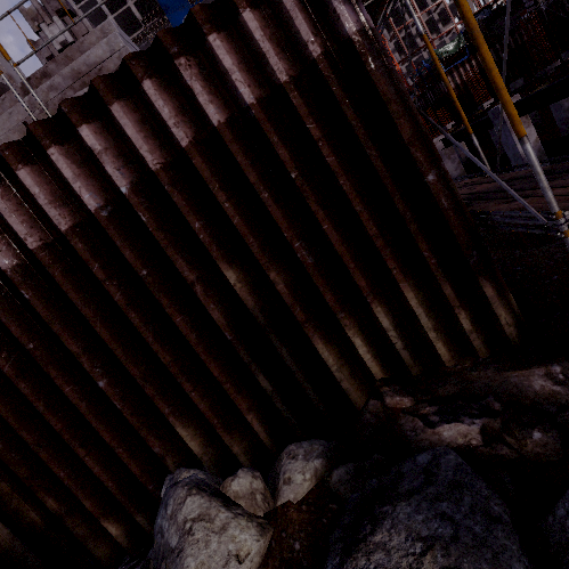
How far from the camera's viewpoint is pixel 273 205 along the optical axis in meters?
4.95

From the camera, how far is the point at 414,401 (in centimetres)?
494

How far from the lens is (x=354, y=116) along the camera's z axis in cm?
467

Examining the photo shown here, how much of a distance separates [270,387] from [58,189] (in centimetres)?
399

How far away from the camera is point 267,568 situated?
3.86 m

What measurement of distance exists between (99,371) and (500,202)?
6399mm

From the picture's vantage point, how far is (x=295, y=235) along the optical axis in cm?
504

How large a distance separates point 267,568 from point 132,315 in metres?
3.56

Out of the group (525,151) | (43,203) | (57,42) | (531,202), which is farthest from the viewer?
(57,42)

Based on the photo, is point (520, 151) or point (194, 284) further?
point (520, 151)

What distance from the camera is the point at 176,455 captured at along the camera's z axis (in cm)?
587

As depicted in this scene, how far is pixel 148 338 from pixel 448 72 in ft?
97.8

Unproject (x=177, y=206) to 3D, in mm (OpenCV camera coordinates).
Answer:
(-1409, -1035, 5033)

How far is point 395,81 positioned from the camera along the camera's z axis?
4.69 metres

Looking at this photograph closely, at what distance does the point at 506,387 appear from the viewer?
4216 mm

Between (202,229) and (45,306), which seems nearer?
(202,229)

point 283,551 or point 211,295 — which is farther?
point 211,295

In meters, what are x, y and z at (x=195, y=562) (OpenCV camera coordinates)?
(-0.84, 2.68, 3.56)

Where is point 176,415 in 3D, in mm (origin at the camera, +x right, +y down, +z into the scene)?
(-1621, 1997, 5678)

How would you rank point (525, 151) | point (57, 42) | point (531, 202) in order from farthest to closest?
point (57, 42) → point (531, 202) → point (525, 151)

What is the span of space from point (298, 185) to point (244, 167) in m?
0.74

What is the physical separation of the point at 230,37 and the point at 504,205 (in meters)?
4.23

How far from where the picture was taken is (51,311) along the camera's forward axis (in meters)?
5.44
